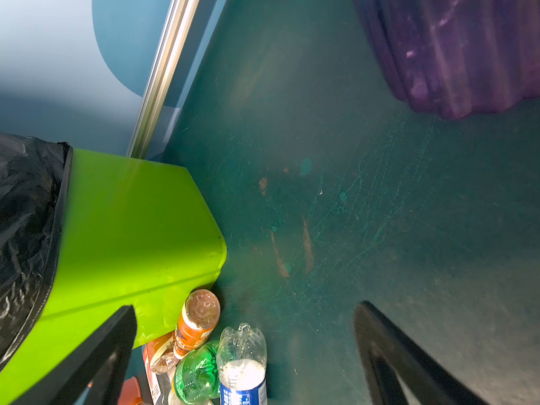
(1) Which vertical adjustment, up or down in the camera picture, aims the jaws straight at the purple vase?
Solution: up
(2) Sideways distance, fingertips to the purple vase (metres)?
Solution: 0.105 metres to the right
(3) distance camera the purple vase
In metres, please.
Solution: roughly 0.102 metres
